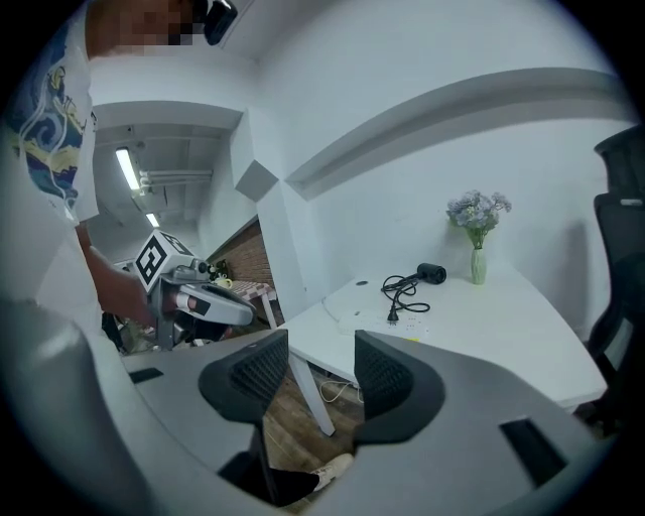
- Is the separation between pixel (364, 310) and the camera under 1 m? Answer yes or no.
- Yes.
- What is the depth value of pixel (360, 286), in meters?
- 0.778 m.
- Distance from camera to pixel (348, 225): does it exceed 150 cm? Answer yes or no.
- No.
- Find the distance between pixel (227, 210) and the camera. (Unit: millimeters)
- 2086 mm.
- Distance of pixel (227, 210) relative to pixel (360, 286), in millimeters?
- 2285 mm.
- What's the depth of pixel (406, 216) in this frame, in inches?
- 26.8 in.
